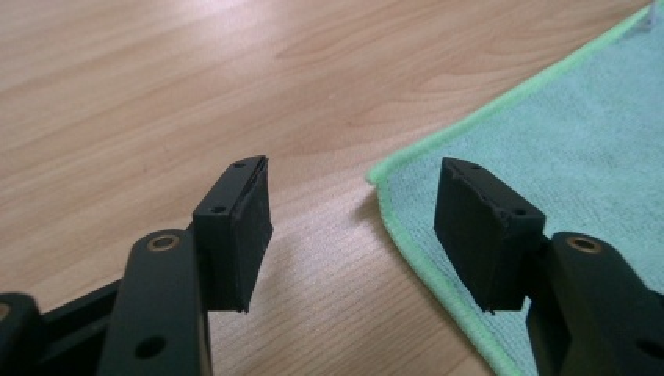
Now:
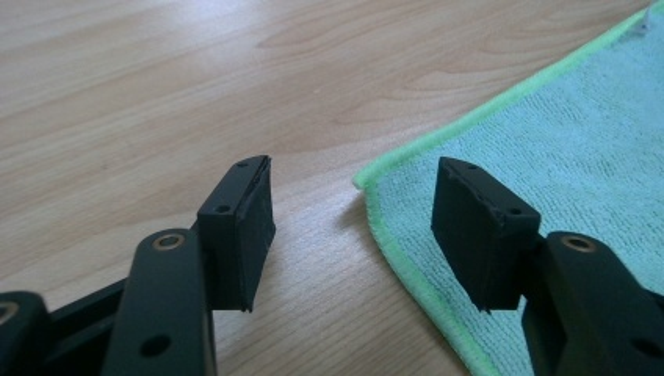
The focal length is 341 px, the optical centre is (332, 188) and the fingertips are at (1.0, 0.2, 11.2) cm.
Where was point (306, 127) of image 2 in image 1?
[322, 130]
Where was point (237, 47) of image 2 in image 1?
[258, 59]
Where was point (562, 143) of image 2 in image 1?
[566, 138]
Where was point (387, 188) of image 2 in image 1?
[397, 184]
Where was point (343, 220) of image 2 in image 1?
[358, 213]
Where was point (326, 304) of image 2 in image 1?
[344, 289]
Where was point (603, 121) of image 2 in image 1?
[606, 115]
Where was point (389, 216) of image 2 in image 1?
[400, 210]
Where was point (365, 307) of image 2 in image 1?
[379, 292]
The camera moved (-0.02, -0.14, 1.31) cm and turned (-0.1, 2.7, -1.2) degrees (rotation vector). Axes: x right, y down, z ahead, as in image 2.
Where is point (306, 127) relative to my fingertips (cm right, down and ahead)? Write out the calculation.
Match in image 1: (322, 130)
Lens distortion: small
Corrected for the turn = (322, 130) rotated by (0.1, -2.7, 1.2) degrees = (307, 129)
Shift in y = 129 - 127 = 2 px, too small to triangulate
Depth by eye ≈ 14.6 cm
Right of the camera = (x - centre x) × depth / focal length = (306 - 332) × 14.6 / 341 = -1.1 cm
Down from the camera = (y - centre y) × depth / focal length = (127 - 188) × 14.6 / 341 = -2.6 cm
Offset = (right, down, depth) - fingertips = (-1.1, -2.6, 14.6) - (1.0, 0.2, 11.2) = (-2.1, -2.8, 3.4) cm
Between the fingers? no
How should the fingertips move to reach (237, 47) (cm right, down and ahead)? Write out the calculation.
Match in image 1: (258, 59)
Lens distortion: small
Corrected for the turn = (258, 59) rotated by (0.1, -2.7, 1.2) degrees = (244, 55)
Shift in y = 55 - 47 = 8 px, too small to triangulate
Depth by eye ≈ 16.2 cm
Right of the camera = (x - centre x) × depth / focal length = (237 - 332) × 16.2 / 341 = -4.5 cm
Down from the camera = (y - centre y) × depth / focal length = (47 - 188) × 16.2 / 341 = -6.7 cm
Offset = (right, down, depth) - fingertips = (-4.5, -6.7, 16.2) - (1.0, 0.2, 11.2) = (-5.5, -6.9, 5.0) cm
Between the fingers? no
